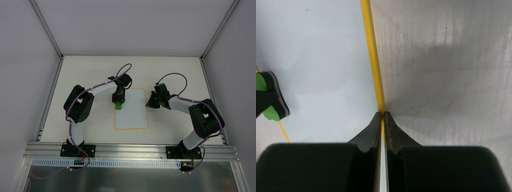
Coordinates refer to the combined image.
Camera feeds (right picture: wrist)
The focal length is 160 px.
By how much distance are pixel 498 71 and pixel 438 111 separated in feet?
0.160

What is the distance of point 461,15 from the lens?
0.097 metres

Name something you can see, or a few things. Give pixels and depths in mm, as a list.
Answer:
- eraser [272,114]: 221 mm

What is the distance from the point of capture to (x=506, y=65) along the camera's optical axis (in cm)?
9.6

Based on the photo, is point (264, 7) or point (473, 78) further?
point (264, 7)

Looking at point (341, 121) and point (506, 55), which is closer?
point (506, 55)

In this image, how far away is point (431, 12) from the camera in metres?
0.104

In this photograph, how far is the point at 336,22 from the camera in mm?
141

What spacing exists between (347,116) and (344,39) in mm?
85

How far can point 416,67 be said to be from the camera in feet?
0.401

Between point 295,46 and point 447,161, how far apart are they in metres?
0.201

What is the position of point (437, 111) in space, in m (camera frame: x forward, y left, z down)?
(0.128, -0.043, 0.011)

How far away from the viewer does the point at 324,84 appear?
0.591 ft

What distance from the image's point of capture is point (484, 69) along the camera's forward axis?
101 mm

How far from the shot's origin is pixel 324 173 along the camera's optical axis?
3.0cm

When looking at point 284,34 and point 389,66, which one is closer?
point 389,66

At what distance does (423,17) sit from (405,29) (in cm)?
1.5

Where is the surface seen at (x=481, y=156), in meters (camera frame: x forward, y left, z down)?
(0.031, -0.020, 0.012)
